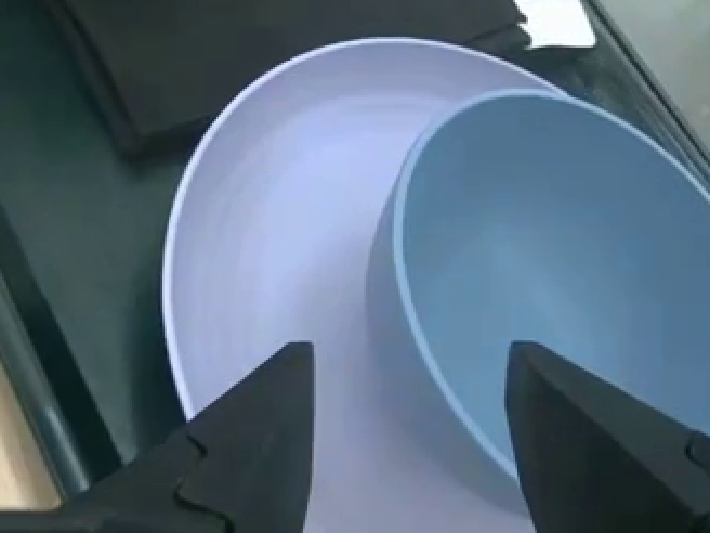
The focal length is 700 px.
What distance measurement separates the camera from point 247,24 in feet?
1.07

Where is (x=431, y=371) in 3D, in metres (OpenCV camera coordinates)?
(0.020, 0.028, 0.189)

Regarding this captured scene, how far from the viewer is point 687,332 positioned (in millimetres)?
259

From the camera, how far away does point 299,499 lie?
90mm

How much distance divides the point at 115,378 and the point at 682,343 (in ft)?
0.66

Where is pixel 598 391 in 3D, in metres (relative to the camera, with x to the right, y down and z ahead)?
(0.030, 0.015, 0.087)

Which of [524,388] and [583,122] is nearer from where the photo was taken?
[524,388]

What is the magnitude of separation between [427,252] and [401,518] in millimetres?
101

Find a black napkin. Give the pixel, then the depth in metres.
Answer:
(278, 14), 0.336 metres

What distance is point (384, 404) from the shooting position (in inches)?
10.35

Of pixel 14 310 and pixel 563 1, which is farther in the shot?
pixel 563 1

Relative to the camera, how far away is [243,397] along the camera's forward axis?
84mm

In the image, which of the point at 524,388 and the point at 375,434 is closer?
the point at 524,388

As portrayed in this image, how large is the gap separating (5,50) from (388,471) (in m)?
0.22

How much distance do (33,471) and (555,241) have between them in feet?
0.70

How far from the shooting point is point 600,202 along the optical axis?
0.930 ft

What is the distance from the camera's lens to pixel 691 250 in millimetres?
265

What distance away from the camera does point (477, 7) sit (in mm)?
388
